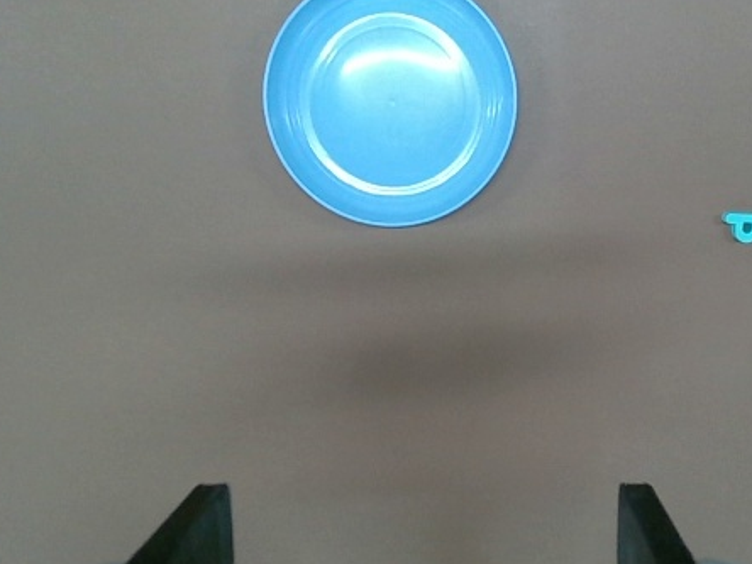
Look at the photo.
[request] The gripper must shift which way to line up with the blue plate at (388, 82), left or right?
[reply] left
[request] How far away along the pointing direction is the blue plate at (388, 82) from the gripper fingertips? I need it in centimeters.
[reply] 38.0 cm
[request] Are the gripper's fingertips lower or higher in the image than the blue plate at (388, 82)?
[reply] lower
